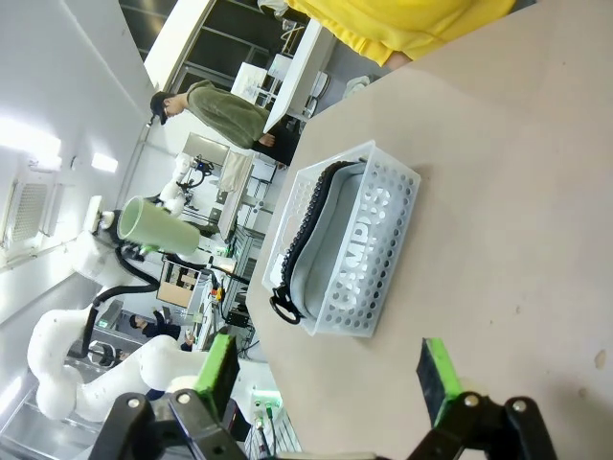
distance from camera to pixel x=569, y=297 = 0.174 m.
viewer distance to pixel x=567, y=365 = 0.158 m.
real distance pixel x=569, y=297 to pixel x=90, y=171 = 4.223 m.
